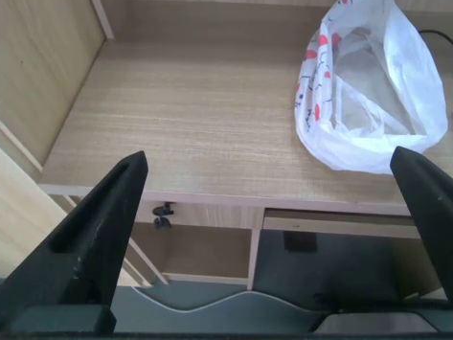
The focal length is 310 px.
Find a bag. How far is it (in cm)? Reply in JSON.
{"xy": [368, 86], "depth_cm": 52.2}
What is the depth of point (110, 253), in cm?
9.3
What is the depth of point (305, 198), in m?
0.420
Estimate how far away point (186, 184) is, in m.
0.429
